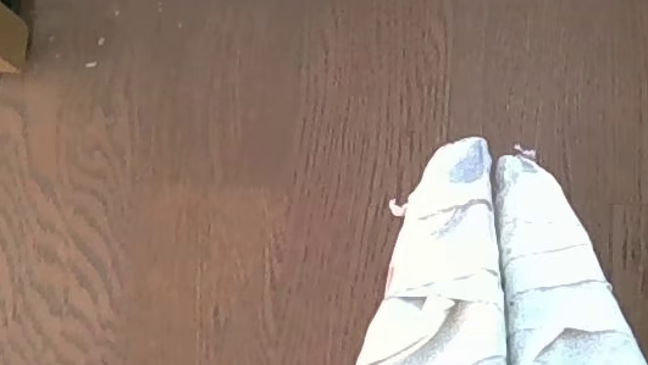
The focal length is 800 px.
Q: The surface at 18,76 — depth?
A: 74.5 cm
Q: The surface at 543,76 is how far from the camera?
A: 68.9 cm
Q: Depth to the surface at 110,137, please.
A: 72.3 cm
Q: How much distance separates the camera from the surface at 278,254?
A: 68.3 cm
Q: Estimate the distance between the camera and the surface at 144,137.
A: 72.0 cm
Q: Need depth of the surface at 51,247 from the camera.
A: 70.8 cm
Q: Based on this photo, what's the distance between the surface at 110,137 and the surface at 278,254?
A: 18.4 cm
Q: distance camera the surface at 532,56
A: 69.5 cm
